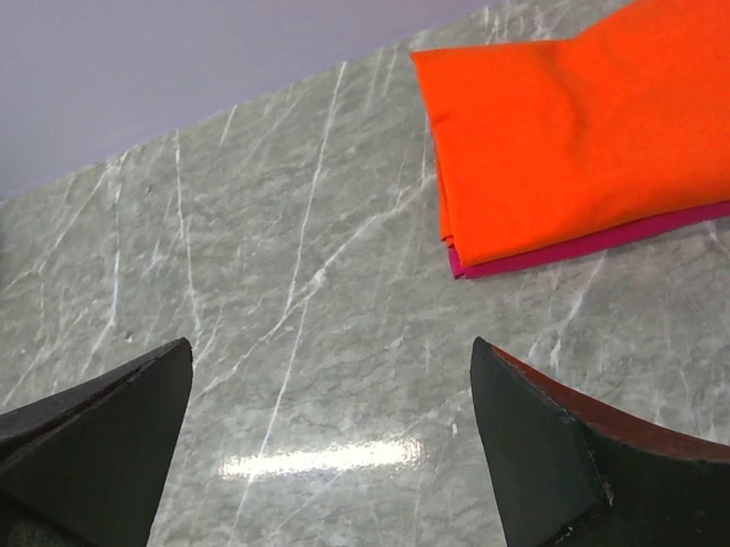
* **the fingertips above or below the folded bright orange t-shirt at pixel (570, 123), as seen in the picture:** Below
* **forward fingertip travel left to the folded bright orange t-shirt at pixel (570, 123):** 24.5 centimeters
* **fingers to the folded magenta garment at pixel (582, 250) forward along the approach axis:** 17.6 centimeters
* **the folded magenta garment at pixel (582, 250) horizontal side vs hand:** Right
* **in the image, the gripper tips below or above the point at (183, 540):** Above
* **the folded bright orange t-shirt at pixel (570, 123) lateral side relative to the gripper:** Right
